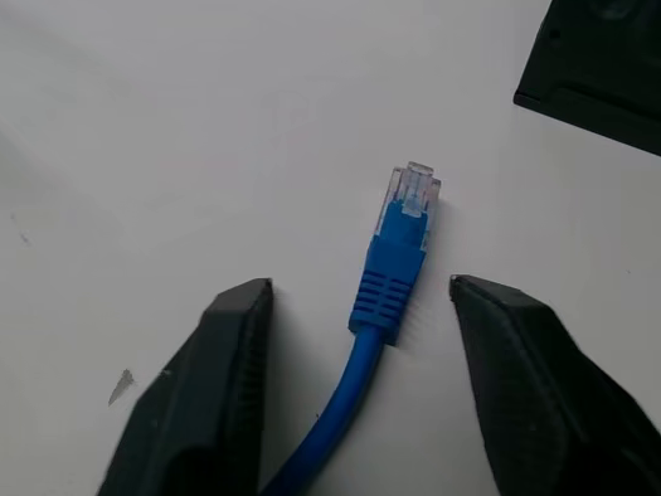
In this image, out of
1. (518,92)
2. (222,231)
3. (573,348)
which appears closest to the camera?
(573,348)

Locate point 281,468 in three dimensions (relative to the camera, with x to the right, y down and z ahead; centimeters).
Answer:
(-0.9, 3.9, 8.7)

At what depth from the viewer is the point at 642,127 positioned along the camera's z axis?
133mm

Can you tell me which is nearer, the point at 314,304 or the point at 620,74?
the point at 314,304

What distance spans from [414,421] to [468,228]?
4.9cm

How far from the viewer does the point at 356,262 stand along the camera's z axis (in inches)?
4.43

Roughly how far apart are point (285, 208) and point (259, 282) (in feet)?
0.078

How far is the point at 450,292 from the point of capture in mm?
108

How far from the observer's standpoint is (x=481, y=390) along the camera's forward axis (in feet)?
0.295

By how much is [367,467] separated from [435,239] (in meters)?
0.053

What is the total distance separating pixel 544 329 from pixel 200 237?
76mm

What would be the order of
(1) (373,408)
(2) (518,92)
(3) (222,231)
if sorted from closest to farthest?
1. (1) (373,408)
2. (3) (222,231)
3. (2) (518,92)

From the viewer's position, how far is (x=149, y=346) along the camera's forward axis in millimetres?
100

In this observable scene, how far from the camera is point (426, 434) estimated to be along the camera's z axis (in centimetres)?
9.0

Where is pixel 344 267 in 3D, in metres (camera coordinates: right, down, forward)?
(0.003, 0.004, 0.111)

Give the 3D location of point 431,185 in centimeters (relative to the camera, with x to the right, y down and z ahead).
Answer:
(2.4, -1.5, 12.0)

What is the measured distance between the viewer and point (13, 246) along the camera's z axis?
0.369 ft

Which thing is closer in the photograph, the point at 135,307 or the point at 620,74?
the point at 135,307

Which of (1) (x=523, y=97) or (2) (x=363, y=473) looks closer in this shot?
(2) (x=363, y=473)

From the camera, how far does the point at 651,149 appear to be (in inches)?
5.36

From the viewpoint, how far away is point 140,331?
0.334 ft

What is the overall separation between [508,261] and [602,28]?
6.2 cm

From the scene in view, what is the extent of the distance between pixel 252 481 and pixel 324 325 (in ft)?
0.112
